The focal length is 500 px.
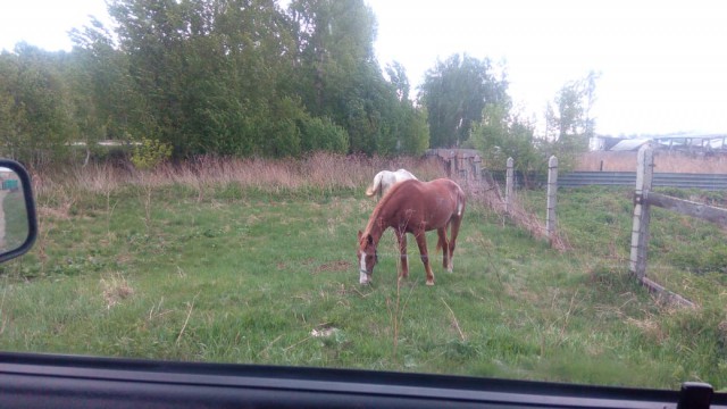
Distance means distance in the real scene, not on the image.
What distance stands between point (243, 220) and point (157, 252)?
2.50 metres

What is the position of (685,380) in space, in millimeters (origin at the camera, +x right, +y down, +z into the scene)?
(1936, 1055, 3035)

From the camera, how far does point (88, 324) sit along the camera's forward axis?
13.8 ft

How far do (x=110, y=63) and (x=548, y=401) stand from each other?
57.9 feet

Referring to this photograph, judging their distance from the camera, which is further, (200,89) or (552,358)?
(200,89)

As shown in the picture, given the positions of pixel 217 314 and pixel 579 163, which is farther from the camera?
pixel 579 163

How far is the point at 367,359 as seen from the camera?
345 cm

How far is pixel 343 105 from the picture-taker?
22266 mm

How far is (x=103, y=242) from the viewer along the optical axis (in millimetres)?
8195

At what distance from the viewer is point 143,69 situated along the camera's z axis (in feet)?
54.5

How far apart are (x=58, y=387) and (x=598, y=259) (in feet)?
19.6

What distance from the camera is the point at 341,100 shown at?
73.8 ft

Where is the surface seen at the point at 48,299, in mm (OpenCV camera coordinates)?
(-3115, 937, 4988)

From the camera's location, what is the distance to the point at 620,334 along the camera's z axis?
3.90m

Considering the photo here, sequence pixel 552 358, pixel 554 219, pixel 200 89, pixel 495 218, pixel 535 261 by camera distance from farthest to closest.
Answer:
pixel 200 89
pixel 495 218
pixel 554 219
pixel 535 261
pixel 552 358

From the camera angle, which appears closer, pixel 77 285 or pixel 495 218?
pixel 77 285

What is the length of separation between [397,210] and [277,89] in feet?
54.2

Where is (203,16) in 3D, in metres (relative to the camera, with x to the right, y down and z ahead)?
(-5.61, -6.61, 17.75)

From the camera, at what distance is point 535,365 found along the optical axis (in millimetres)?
3100

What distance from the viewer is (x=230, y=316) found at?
440 centimetres

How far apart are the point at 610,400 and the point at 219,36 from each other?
1815 cm

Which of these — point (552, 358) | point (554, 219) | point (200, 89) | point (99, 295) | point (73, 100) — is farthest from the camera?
point (200, 89)

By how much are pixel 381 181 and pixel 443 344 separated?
520cm
